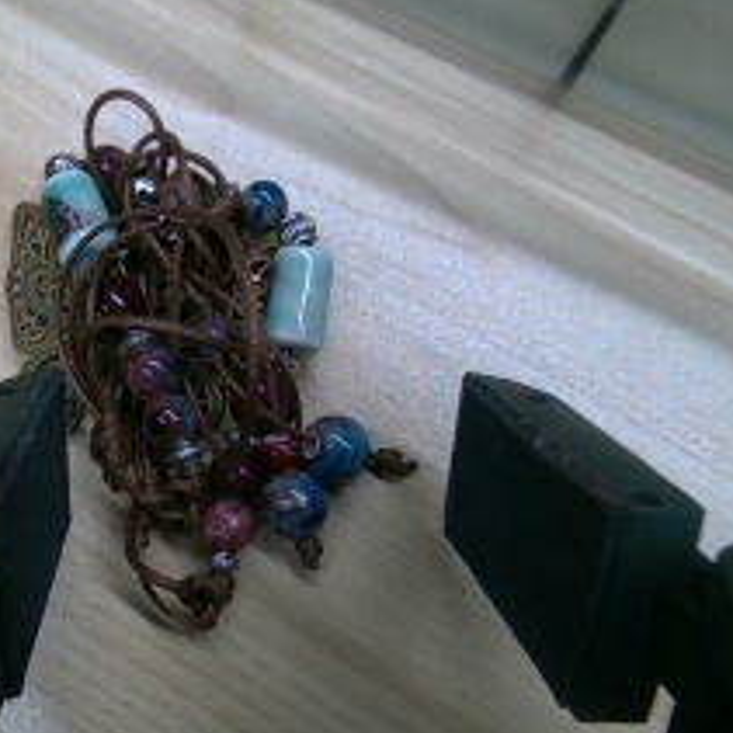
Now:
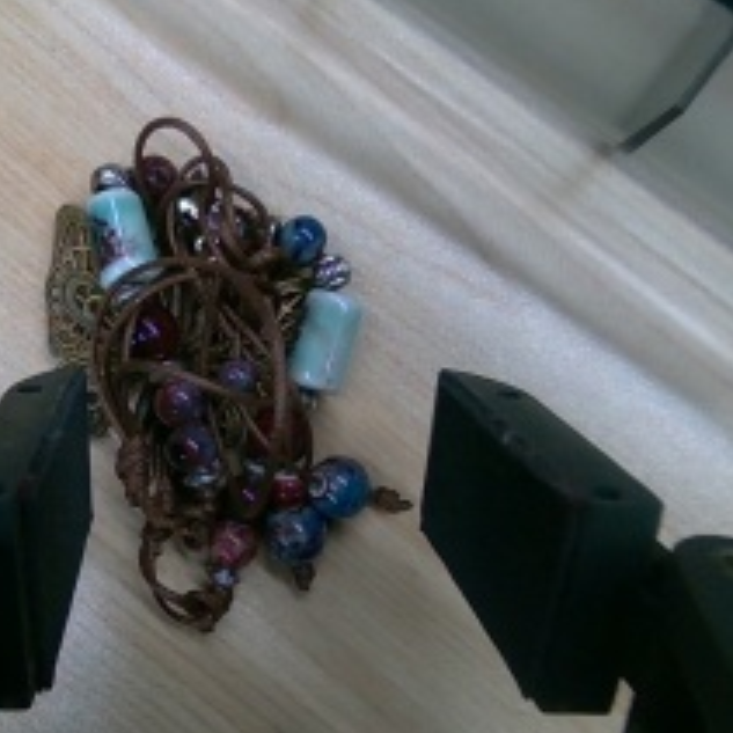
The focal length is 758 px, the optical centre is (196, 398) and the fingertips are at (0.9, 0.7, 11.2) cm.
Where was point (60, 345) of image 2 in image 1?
[24, 340]
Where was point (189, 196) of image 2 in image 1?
[144, 174]
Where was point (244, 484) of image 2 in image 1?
[233, 458]
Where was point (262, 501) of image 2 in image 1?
[254, 472]
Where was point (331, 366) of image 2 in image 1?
[306, 317]
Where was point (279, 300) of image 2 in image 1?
[246, 260]
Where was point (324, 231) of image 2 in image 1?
[284, 192]
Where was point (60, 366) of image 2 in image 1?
[30, 366]
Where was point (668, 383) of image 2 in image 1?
[662, 309]
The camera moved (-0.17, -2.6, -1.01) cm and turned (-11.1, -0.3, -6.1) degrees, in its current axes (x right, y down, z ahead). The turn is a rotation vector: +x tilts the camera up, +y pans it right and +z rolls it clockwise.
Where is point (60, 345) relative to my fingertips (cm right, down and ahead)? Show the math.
Match in image 1: (24, 340)
Lens distortion: small
With the camera's turn undone = (24, 340) rotated by (11.1, 0.3, 6.1) degrees = (37, 170)
Parallax in y = 170 - 345 = -175 px
Pixels from centre = 170 - 398 = -228 px
Depth = (focal length * move down - pixels from centre * move ahead) / parallax = (758 * (-2.6) - (-228) * (-1.01)) / (-175) = (-1970.8 - 230.28) / (-175) = -2201.08 / (-175) = 12.6 cm
Right of the camera = (x - centre x) * depth / focal length = (60 - 196) * 12.6 / 758 = -2.3 cm
Down from the camera = (y - centre y) * depth / focal length = (345 - 398) * 12.6 / 758 = -0.9 cm
From the fingertips = (right, down, depth) - fingertips = (-2.3, -0.9, 12.6) - (0.9, 0.7, 11.2) = (-3.2, -1.6, 1.4) cm
Would the fingertips close on that exact spot? no
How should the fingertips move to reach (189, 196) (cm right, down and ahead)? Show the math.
Match in image 1: (144, 174)
Lens distortion: small
With the camera's turn undone = (144, 174) rotated by (11.1, 0.3, 6.1) degrees = (178, -2)
Parallax in y = -2 - 196 = -198 px
Pixels from centre = -2 - 398 = -400 px
Depth = (focal length * move down - pixels from centre * move ahead) / parallax = (758 * (-2.6) - (-400) * (-1.01)) / (-198) = (-1970.8 - 404) / (-198) = -2374.8 / (-198) = 12.0 cm
Right of the camera = (x - centre x) * depth / focal length = (189 - 196) * 12.0 / 758 = -0.1 cm
Down from the camera = (y - centre y) * depth / focal length = (196 - 398) * 12.0 / 758 = -3.2 cm
From the fingertips = (right, down, depth) - fingertips = (-0.1, -3.2, 12.0) - (0.9, 0.7, 11.2) = (-1.0, -3.9, 0.8) cm
Would the fingertips close on that exact spot? no
